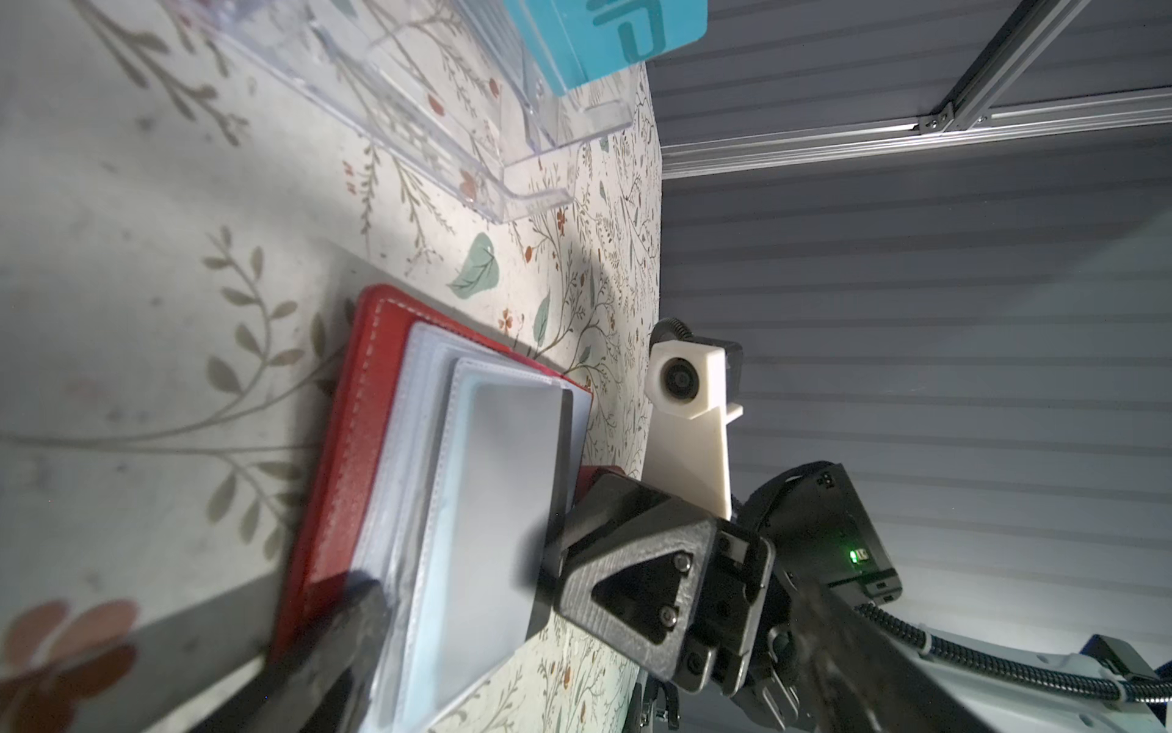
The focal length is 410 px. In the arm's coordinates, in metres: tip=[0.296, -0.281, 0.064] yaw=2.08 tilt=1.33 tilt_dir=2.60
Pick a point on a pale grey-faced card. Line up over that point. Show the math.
Pale grey-faced card: pixel (501, 501)
Where the gripper would land: (425, 582)
Error right in the image ≈ 0.033 m
Error up in the image ≈ 0.010 m
Image right, in the arm's axes = (cos(yaw), sin(yaw)) = (cos(2.08), sin(2.08)) = (-0.487, 0.873)
Image up, in the arm's axes = (-sin(yaw), cos(yaw)) = (-0.873, -0.487)
Move = error right * image right + error up * image up = 0.033 * (-0.487, 0.873) + 0.010 * (-0.873, -0.487) = (-0.025, 0.024) m
Goal = tip + move = (0.296, -0.281) + (-0.025, 0.024) = (0.271, -0.257) m
Distance to move = sqrt((-0.025)^2 + 0.024^2) = 0.035 m
Lined up already (within 0.02 m)? 0.035 >= 0.02, so no
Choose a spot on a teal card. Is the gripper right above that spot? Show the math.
Teal card: pixel (609, 38)
Where the gripper would land: (425, 582)
Error right in the image ≈ 0.031 m
Error up in the image ≈ 0.149 m
Image right, in the arm's axes = (cos(yaw), sin(yaw)) = (cos(2.08), sin(2.08)) = (-0.487, 0.873)
Image up, in the arm's axes = (-sin(yaw), cos(yaw)) = (-0.873, -0.487)
Move = error right * image right + error up * image up = 0.031 * (-0.487, 0.873) + 0.149 * (-0.873, -0.487) = (-0.145, -0.045) m
Goal = tip + move = (0.296, -0.281) + (-0.145, -0.045) = (0.151, -0.326) m
Distance to move = sqrt((-0.145)^2 + (-0.045)^2) = 0.152 m
Lined up (within 0.02 m)? 0.152 >= 0.02, so no
